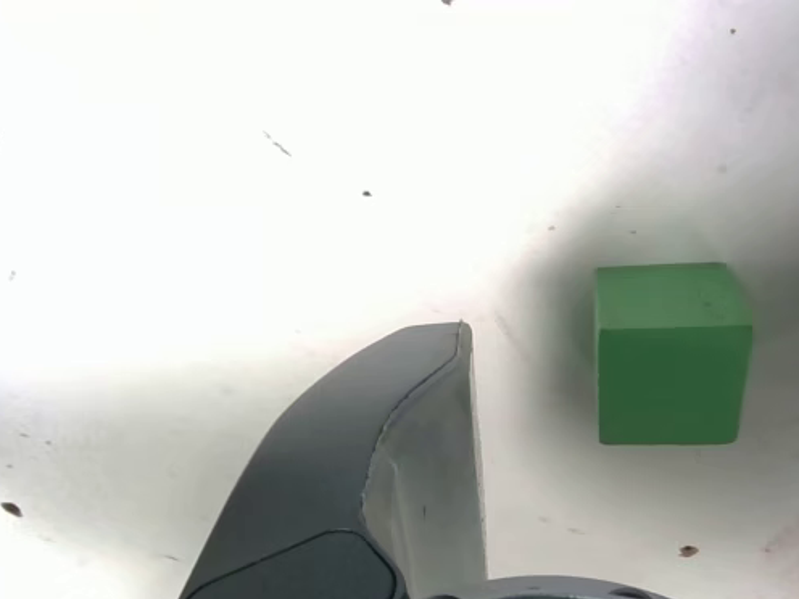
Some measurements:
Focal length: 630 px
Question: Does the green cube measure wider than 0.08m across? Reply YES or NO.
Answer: NO

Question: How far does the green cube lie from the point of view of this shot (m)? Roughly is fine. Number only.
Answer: 0.17

